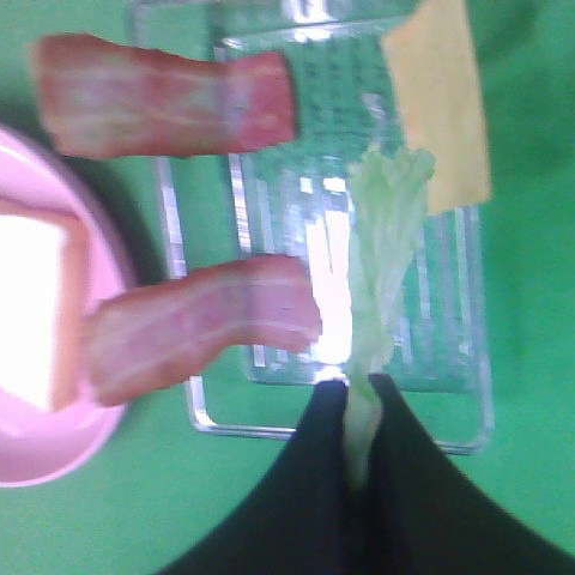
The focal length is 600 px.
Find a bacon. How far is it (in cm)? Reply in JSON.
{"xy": [152, 336], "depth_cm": 25.1}
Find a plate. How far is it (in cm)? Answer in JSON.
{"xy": [13, 446], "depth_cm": 35.3}
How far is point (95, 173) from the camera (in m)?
0.319
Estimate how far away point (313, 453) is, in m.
0.088
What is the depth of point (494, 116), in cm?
26.5
